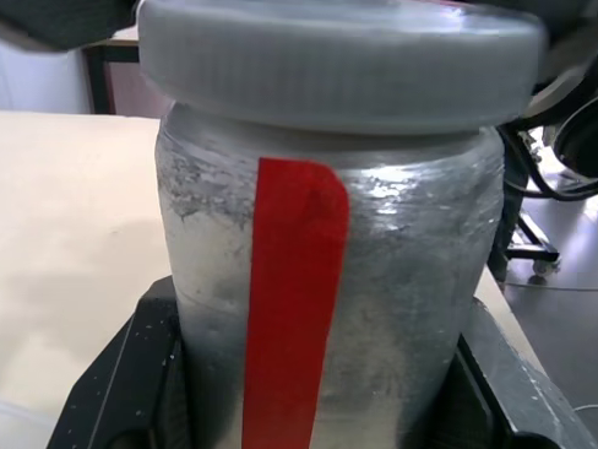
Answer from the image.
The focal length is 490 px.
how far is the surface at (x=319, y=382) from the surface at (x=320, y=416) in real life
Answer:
Around 0.006 m
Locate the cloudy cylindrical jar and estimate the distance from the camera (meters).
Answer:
(x=319, y=326), 0.058 m
